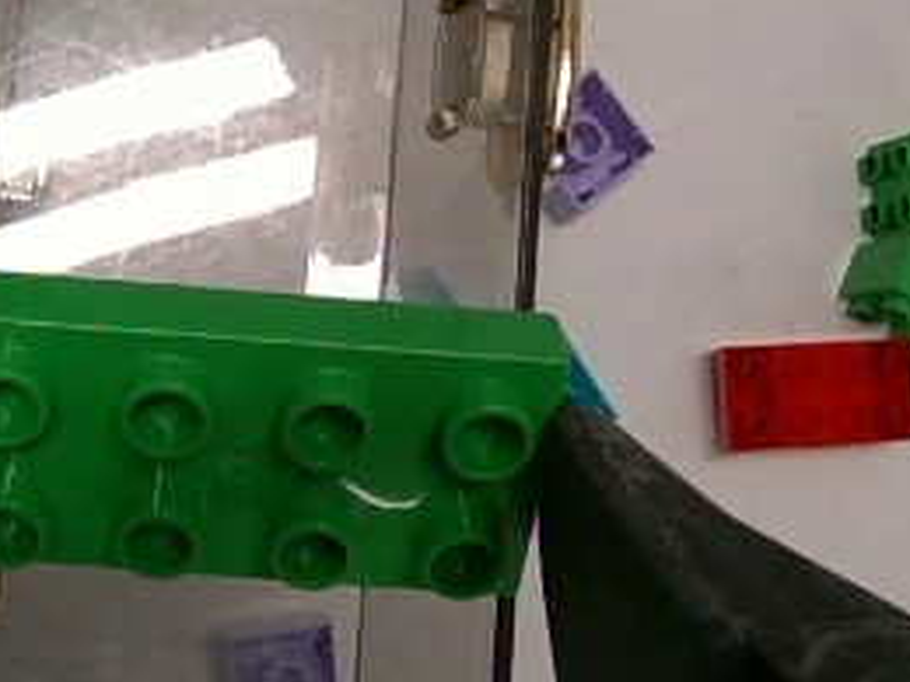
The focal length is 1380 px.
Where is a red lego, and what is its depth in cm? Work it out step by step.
Pixel: (803, 389)
Endpoints: (813, 346), (820, 447)
Apparent size = sqrt((820 - 813)^2 + (447 - 346)^2) = 101 px
True size ≈ 3.1 cm
Distance from the camera = focal length * true size / apparent size = 1380 * 3.1 / 101 = 42.4 cm
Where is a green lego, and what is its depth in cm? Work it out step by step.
Pixel: (159, 431)
Endpoints: (233, 576), (255, 294)
Apparent size = sqrt((255 - 233)^2 + (576 - 294)^2) = 283 px
True size ≈ 3.1 cm
Distance from the camera = focal length * true size / apparent size = 1380 * 3.1 / 283 = 15.1 cm
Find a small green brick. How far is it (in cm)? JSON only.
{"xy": [904, 285], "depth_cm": 41.0}
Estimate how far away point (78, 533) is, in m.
0.147
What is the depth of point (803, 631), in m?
0.085
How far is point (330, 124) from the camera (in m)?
0.415
